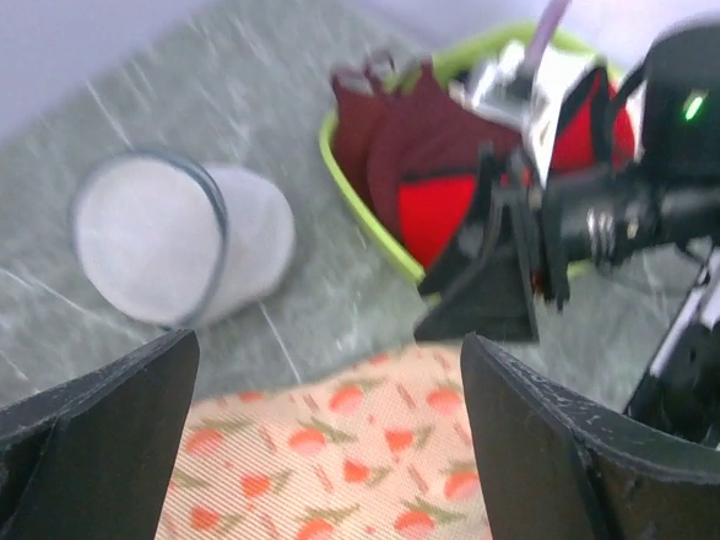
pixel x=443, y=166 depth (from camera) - 20.5in.
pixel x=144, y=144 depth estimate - 24.1in.
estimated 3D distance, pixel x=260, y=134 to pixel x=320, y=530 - 17.3in.
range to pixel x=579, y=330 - 21.3in.
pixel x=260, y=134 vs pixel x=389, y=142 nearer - Pixel x=389, y=142.
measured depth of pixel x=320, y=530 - 15.3in.
